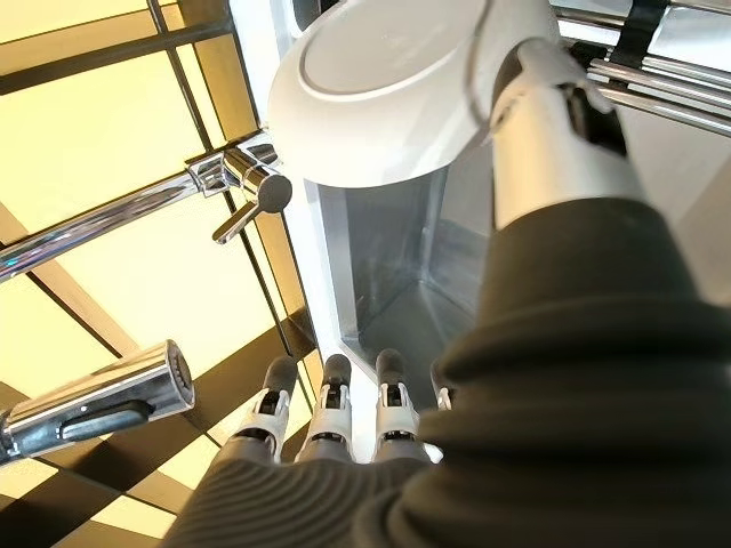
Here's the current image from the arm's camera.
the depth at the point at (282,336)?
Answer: I'd say 745 millimetres.
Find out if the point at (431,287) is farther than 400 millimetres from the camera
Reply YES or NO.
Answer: YES
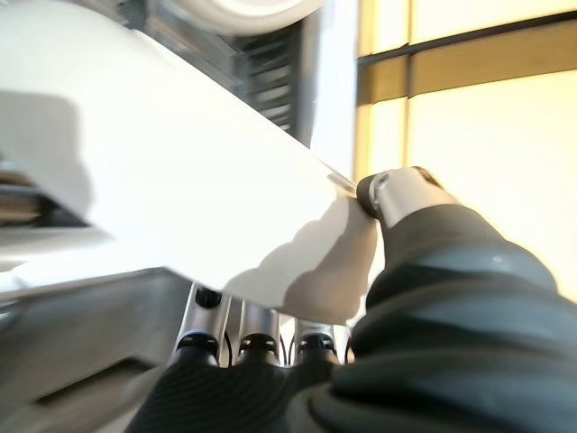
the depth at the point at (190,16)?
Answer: I'd say 227 millimetres.
